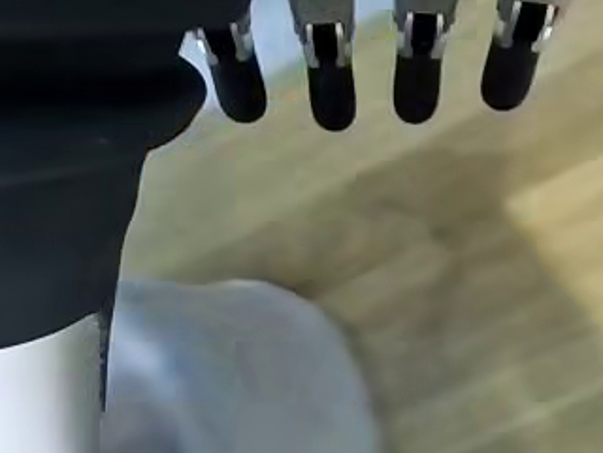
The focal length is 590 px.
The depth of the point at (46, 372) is 7cm.
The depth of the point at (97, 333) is 8cm.
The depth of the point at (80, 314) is 7cm.
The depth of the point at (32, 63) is 5cm.
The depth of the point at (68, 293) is 7cm.
